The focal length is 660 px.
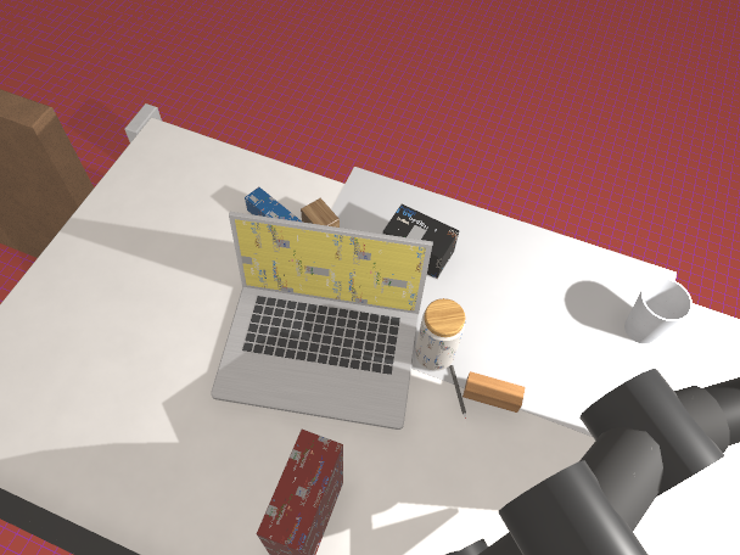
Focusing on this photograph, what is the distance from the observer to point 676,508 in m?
1.040

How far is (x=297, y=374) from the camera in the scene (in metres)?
1.122

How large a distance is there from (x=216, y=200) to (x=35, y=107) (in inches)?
24.50

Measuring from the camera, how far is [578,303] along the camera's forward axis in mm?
1226

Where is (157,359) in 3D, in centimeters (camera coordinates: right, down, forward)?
(-37.0, 14.3, 114.1)

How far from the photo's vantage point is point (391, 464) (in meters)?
1.061

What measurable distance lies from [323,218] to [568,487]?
0.756m

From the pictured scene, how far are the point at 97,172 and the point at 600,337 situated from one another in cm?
204.7

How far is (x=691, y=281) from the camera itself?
2356 millimetres

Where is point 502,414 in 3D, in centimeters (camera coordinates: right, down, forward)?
(22.3, 23.2, 111.1)

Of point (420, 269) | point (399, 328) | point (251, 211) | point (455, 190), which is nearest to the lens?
point (420, 269)

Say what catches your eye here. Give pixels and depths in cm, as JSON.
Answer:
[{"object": "laptop", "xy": [323, 320], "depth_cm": 117.5}, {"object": "box", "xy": [425, 230], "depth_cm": 121.1}, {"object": "cup", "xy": [663, 304], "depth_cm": 116.7}]

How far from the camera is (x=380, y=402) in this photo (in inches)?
43.34

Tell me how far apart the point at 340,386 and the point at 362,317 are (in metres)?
0.138

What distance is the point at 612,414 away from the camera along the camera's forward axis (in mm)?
710

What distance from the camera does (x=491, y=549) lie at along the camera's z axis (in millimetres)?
757

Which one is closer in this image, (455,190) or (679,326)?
(679,326)
